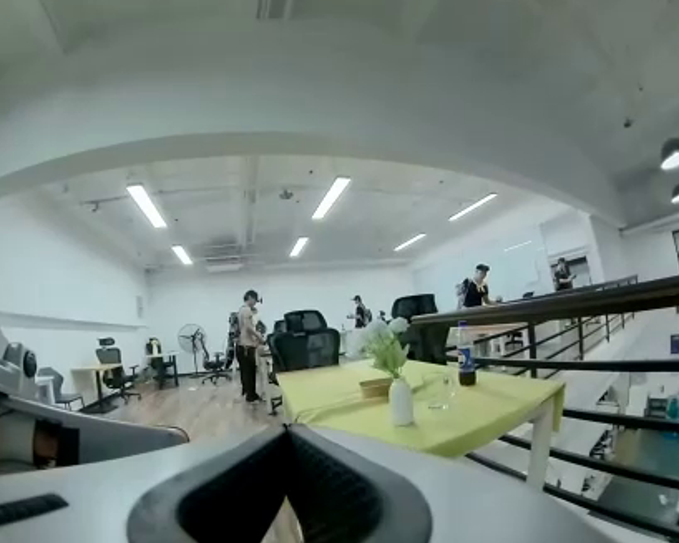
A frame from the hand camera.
### how far away is the surface at (82, 236) from the camera in this shot
Report lengths in cm. Leave out the unit.
294

### Which is further into the scene, the surface at (233, 108) or the surface at (140, 319)?
surface at (140, 319)

### How do the surface at (464, 193) and the surface at (146, 178) compare, which is closer to the camera?
surface at (146, 178)

